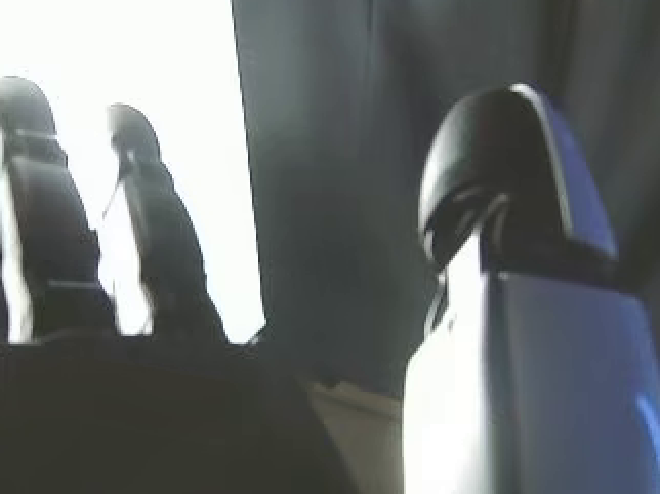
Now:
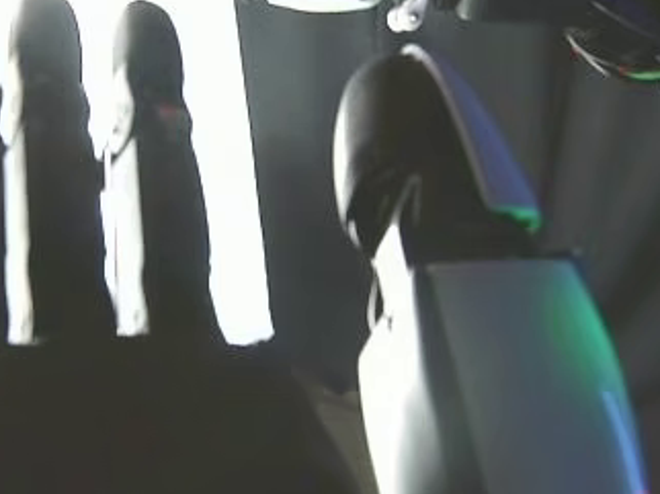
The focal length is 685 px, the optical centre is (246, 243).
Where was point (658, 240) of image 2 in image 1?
[649, 238]
